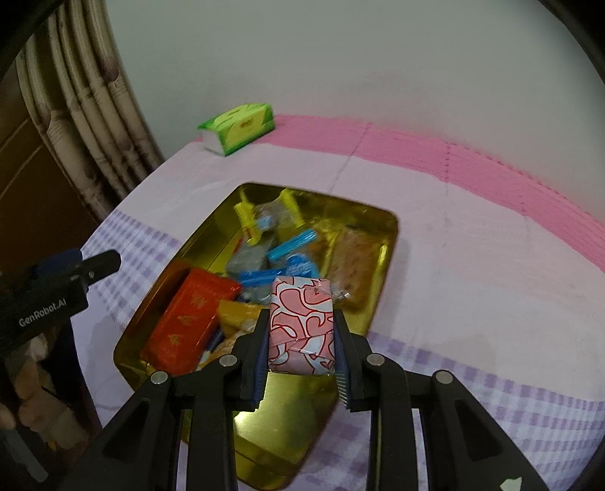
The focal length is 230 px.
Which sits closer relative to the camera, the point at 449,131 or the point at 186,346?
the point at 186,346

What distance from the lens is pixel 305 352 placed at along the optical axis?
0.095 m

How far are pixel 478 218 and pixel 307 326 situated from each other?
11.21 inches

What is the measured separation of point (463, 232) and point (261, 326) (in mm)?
258

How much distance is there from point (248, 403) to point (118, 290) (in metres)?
0.302

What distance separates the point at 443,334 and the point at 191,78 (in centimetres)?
84.2

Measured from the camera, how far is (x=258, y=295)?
19.2 cm

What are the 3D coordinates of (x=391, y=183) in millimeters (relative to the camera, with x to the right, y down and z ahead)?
(125, -102, 298)

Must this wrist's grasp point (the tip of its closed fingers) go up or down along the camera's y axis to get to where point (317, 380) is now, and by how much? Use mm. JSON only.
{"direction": "down", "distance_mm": 62}

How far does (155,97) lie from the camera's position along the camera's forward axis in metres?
0.616

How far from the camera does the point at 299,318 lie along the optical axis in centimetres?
10.4

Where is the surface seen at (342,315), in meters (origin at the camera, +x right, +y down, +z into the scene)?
(0.019, 0.028, 0.109)

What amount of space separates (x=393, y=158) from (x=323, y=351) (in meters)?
0.343

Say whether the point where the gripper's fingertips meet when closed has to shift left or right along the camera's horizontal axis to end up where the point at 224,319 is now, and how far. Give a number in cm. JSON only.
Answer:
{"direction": "left", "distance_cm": 6.5}

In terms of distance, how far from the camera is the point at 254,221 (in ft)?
0.721

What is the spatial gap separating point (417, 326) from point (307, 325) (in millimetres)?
132

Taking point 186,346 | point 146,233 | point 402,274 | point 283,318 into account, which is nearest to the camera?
point 283,318

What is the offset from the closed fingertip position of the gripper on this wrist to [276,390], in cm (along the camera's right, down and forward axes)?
(-2.2, 7.3, 3.8)

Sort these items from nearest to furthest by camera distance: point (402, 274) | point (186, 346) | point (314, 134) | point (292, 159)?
point (186, 346), point (402, 274), point (292, 159), point (314, 134)

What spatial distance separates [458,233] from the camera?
233mm

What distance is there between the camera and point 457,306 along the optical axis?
0.185m

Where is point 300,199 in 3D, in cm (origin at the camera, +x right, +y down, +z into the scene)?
(-0.2, -6.0, 24.2)

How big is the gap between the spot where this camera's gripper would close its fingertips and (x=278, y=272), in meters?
0.079

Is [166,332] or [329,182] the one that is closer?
[166,332]

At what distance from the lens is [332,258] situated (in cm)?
20.8

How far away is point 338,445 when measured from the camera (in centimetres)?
13.3

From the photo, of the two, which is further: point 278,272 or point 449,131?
point 449,131
